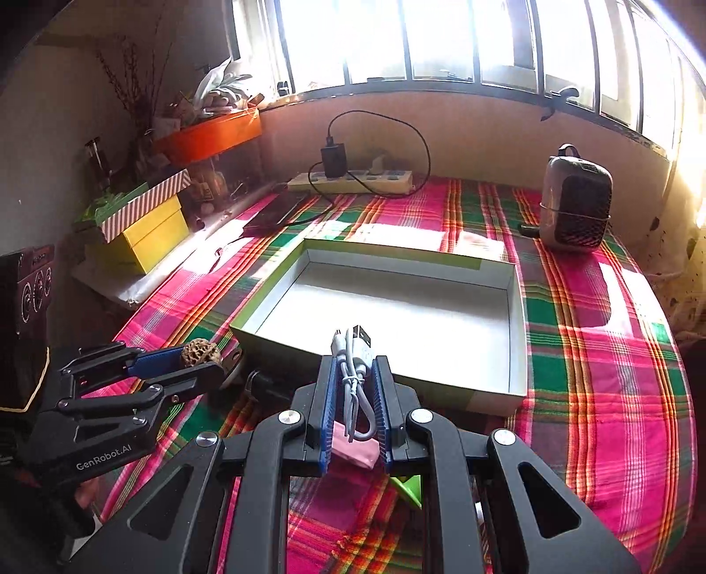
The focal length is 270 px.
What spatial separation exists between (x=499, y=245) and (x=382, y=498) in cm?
32.5

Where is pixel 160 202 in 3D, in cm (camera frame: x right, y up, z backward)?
(-36.2, 18.0, -40.2)

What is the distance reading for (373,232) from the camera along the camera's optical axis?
375mm

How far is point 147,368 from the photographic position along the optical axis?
14.2 cm

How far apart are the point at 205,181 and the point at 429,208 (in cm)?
49.1

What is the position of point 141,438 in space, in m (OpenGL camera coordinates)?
(-0.092, -0.062, -0.080)

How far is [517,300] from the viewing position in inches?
8.35

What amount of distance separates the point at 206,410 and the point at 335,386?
171mm

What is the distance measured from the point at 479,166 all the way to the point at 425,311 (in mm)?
426

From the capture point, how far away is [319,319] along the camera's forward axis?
26.5cm

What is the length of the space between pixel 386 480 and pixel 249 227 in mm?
413

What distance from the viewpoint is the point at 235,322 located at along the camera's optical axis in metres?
0.23

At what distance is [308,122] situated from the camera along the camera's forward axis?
546mm

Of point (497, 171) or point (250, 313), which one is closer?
point (250, 313)

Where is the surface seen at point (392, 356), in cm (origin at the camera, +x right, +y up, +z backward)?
(3.5, -5.1, -22.3)

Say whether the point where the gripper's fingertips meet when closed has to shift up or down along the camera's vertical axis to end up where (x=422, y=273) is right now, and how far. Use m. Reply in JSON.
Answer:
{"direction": "up", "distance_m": 0.062}

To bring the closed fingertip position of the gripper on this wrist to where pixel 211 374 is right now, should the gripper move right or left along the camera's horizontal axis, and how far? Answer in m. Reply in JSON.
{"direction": "left", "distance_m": 0.088}

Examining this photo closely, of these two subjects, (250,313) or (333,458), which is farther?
(250,313)

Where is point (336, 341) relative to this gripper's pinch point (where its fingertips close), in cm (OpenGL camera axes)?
(-0.8, 1.5, -0.2)

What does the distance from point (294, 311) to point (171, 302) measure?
0.668 ft

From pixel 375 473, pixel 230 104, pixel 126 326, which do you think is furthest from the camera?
pixel 230 104

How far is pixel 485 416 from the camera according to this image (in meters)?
0.17

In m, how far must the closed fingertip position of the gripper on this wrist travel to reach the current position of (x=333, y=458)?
0.09

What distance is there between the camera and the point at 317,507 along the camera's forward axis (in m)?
0.14

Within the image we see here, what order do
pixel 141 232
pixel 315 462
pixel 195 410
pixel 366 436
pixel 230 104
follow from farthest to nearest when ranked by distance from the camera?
pixel 230 104
pixel 141 232
pixel 195 410
pixel 366 436
pixel 315 462

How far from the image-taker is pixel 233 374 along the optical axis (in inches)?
8.02

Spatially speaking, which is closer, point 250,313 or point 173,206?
point 250,313
